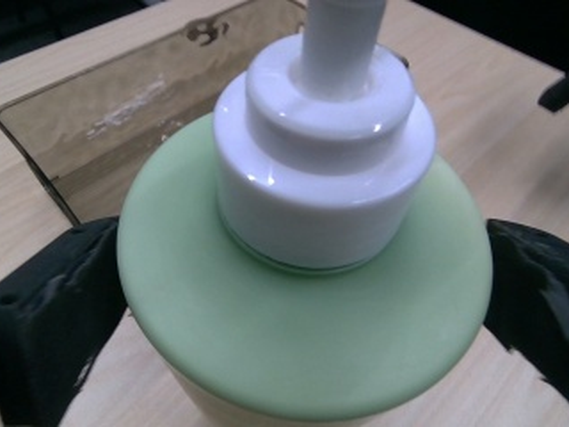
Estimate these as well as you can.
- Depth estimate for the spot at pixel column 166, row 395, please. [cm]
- 22.3 cm or so.
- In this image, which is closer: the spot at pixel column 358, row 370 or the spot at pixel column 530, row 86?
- the spot at pixel column 358, row 370
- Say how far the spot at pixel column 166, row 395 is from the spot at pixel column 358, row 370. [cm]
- Roughly 20.0 cm in a straight line.
